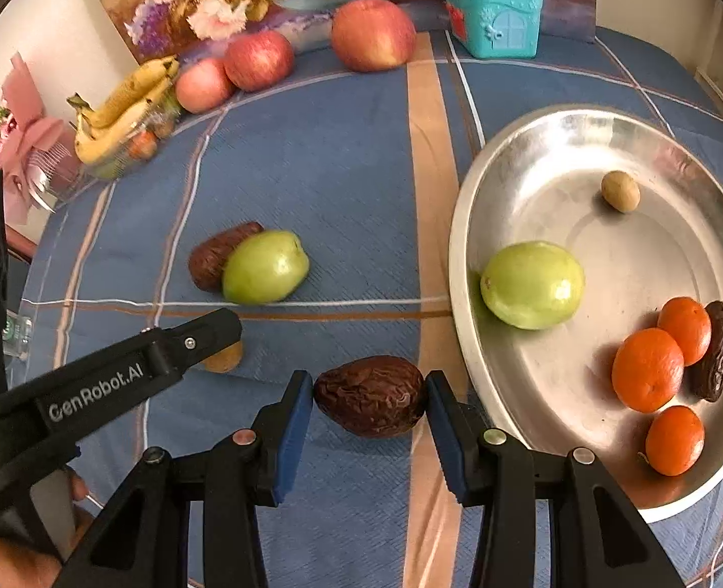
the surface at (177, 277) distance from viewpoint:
8 inches.
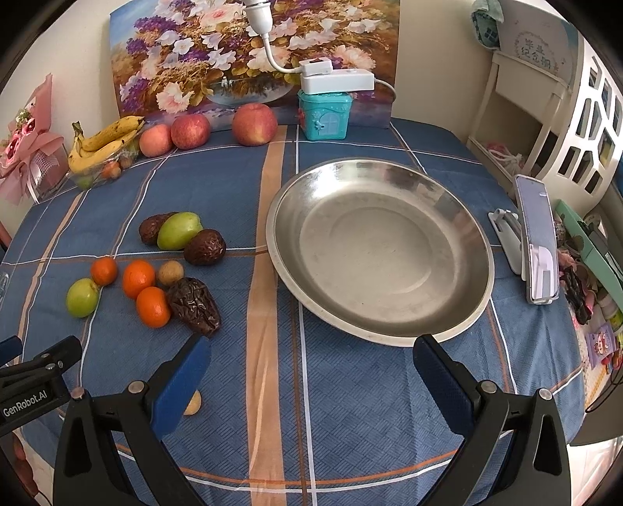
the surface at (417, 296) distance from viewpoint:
8 inches.
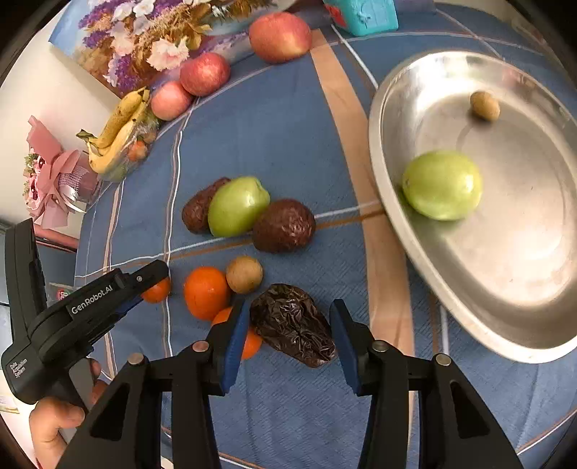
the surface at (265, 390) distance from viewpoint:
5 inches.
